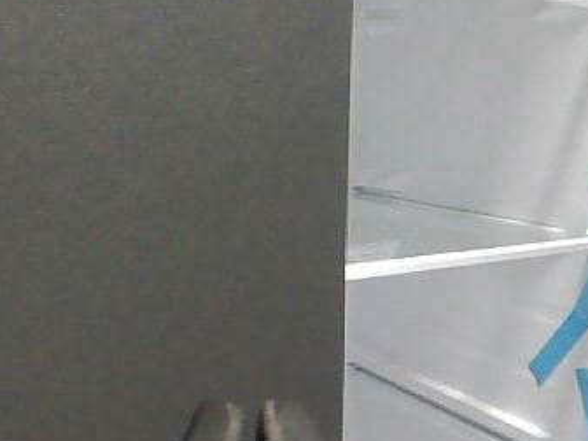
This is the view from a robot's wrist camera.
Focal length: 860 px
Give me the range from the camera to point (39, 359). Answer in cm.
33

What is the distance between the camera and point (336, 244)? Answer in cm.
39

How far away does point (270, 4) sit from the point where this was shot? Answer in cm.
35

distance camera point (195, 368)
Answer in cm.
37

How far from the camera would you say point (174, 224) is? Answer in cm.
35

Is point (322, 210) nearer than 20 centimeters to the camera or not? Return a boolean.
false

